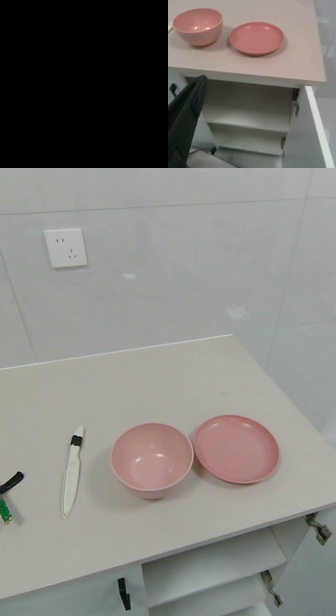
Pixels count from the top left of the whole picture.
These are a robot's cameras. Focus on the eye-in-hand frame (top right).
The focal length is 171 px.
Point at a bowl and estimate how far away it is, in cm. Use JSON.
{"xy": [198, 26], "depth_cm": 55.1}
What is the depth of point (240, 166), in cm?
96.9
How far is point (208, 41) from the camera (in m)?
0.492
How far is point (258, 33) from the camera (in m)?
0.535
